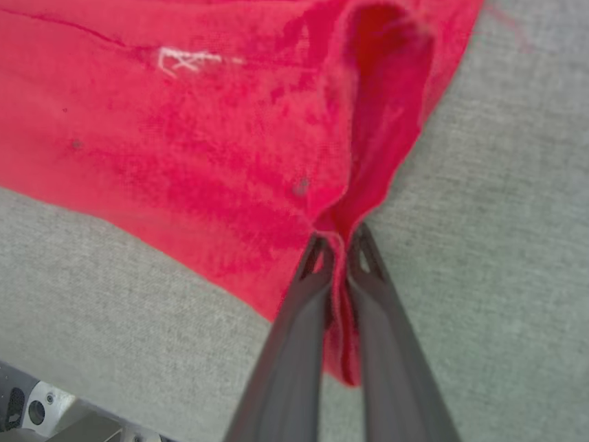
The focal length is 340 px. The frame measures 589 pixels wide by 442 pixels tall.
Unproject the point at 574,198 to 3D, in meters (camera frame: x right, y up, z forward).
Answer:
(0.079, 0.006, 0.085)

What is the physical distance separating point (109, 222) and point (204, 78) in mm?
60

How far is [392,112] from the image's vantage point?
0.093 m

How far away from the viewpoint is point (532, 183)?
8.8 centimetres

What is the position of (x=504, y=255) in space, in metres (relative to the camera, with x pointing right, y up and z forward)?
(0.061, -0.010, 0.092)

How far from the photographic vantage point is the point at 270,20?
3.81 inches

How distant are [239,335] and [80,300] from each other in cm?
6.5

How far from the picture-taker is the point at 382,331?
66 millimetres

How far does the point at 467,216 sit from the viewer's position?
94 millimetres

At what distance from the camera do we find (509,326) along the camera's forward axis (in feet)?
0.308

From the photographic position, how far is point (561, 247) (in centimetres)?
8.7

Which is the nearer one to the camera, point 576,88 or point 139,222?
point 576,88

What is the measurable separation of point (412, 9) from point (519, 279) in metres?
0.083

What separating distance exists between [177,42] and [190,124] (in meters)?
0.025

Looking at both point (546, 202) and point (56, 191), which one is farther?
point (56, 191)

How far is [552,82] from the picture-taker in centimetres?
8.4

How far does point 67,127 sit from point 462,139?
0.129 meters

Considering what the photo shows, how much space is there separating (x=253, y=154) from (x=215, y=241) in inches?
1.21

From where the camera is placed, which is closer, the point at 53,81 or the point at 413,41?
the point at 413,41

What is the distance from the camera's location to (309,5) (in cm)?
9.3

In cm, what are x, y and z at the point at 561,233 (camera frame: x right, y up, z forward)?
(7.6, -0.4, 8.7)
